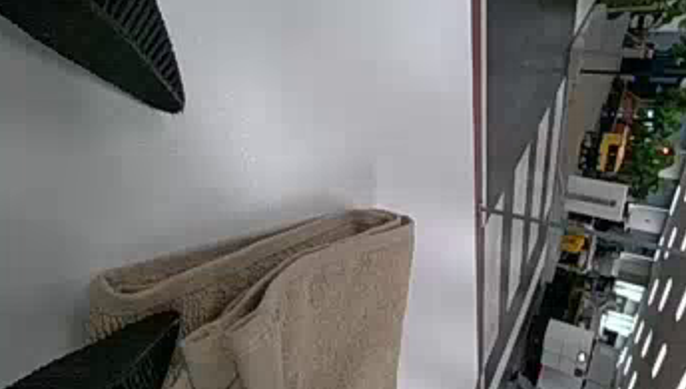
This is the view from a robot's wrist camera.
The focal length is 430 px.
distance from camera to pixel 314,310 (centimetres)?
~23.6 centimetres

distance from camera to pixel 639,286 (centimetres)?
~952.2 centimetres

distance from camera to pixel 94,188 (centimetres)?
~15.8 centimetres

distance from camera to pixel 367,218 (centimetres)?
~28.6 centimetres

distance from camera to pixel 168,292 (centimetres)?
~17.7 centimetres

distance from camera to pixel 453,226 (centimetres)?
~50.3 centimetres

